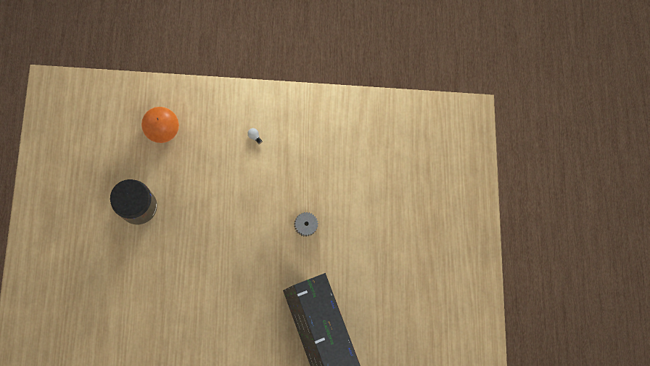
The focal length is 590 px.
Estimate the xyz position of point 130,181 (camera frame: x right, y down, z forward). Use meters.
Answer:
(-0.381, -0.004, 1.158)

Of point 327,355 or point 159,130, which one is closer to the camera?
point 327,355

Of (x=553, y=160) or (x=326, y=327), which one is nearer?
(x=326, y=327)

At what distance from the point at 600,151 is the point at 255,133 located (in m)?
1.513

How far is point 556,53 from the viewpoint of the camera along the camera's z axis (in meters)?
2.298

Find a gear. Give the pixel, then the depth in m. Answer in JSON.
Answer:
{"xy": [308, 221], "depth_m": 1.276}

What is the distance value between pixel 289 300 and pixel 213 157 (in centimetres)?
35.7

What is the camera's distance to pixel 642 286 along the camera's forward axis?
84.45 inches

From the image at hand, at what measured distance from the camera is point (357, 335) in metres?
1.264

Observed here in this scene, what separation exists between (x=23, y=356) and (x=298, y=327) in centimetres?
54.3

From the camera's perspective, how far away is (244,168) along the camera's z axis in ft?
4.285

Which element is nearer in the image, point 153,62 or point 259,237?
point 259,237

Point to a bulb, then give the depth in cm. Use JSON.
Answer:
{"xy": [254, 135], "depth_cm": 130.2}

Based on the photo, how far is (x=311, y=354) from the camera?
111.2 centimetres

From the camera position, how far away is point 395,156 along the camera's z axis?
4.461 feet

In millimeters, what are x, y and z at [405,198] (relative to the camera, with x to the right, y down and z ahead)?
(182, 35, 1342)

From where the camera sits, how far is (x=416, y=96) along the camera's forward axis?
1.398 meters

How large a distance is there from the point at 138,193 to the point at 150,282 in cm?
20.0

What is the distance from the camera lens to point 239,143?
4.318ft

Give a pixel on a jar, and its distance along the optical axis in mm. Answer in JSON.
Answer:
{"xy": [133, 202], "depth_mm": 1151}
